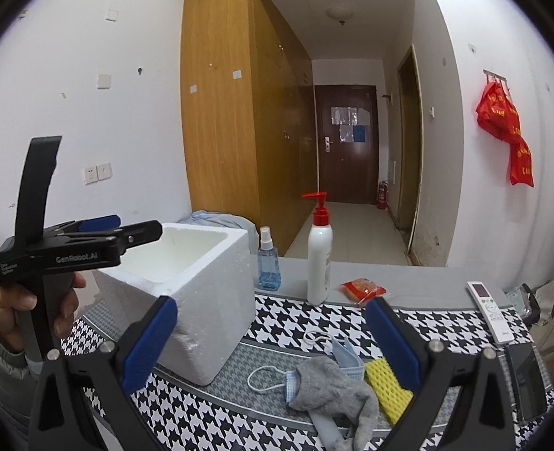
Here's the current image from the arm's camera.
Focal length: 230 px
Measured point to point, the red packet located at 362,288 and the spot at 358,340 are 113 mm apart.
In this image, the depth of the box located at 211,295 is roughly 242 mm.
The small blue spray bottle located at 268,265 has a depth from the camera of 435 mm.
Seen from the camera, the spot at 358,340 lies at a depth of 304 mm.
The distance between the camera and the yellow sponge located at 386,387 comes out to 202 mm.
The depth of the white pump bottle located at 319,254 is 360 mm.
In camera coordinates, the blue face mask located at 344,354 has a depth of 249 mm.
